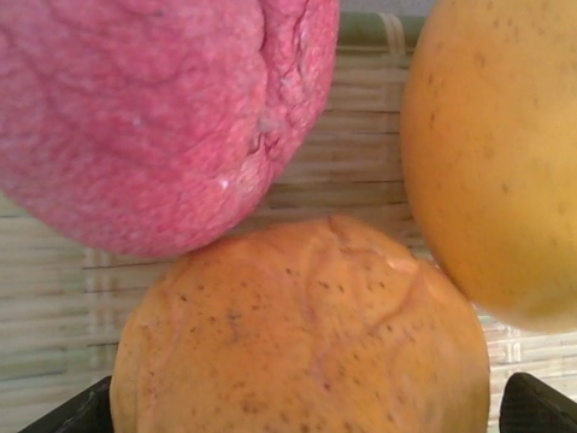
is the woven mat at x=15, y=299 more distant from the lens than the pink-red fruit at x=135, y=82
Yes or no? Yes
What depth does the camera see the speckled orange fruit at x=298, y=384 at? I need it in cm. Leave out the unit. 6.2
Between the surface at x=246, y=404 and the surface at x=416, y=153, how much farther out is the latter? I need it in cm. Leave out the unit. 3.2
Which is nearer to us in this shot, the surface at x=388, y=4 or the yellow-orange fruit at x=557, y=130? yellow-orange fruit at x=557, y=130
